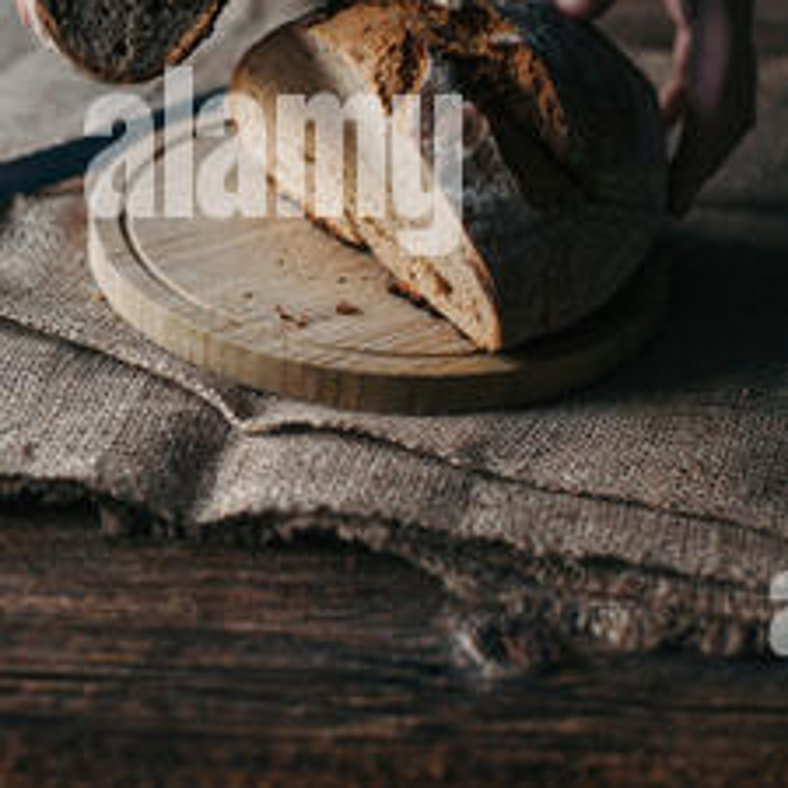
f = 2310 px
**Question:** From where this photo was taken, how far away is the knife at (x=26, y=173)?
**Answer:** 1.024 m

